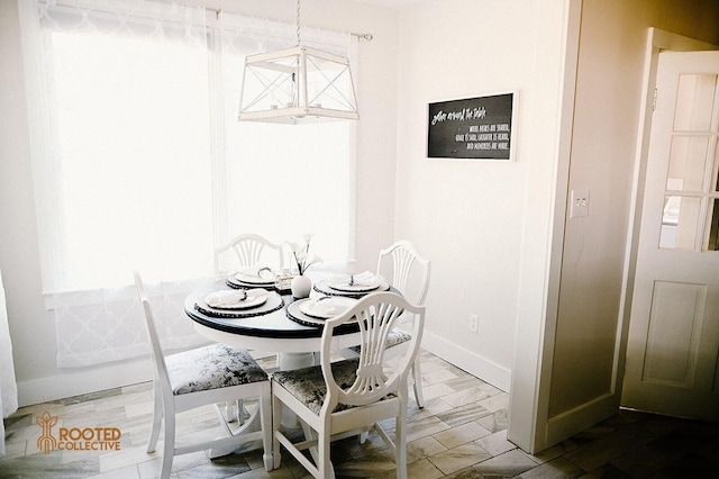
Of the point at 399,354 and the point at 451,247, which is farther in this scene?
the point at 451,247

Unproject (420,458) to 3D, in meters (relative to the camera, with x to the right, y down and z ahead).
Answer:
(0.31, 1.10, 2.43)

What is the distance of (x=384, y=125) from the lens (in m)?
3.93

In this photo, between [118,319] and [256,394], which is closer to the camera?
[256,394]

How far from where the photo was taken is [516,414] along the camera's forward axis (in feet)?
8.32

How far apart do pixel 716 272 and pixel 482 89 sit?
1.72 meters

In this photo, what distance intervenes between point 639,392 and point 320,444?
6.75 feet

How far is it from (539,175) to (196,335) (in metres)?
2.39

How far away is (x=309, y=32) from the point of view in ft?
11.3

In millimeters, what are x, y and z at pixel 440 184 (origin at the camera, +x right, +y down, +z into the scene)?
(604, -404, 3590)

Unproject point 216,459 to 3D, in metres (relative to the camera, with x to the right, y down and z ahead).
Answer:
(-0.71, 1.09, 2.39)

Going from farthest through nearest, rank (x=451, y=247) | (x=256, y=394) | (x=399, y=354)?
(x=451, y=247)
(x=399, y=354)
(x=256, y=394)

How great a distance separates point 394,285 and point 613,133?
1.52m

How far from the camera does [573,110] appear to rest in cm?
227

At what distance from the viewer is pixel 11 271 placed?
2746mm

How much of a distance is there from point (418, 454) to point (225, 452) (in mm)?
974

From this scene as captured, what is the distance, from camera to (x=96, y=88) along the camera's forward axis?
9.20 feet

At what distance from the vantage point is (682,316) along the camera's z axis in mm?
2738

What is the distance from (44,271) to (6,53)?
3.95 ft

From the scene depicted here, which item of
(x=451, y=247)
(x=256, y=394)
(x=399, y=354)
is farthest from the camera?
(x=451, y=247)

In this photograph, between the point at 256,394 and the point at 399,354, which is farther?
the point at 399,354

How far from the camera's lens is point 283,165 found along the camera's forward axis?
11.4ft

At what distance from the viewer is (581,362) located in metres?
2.62
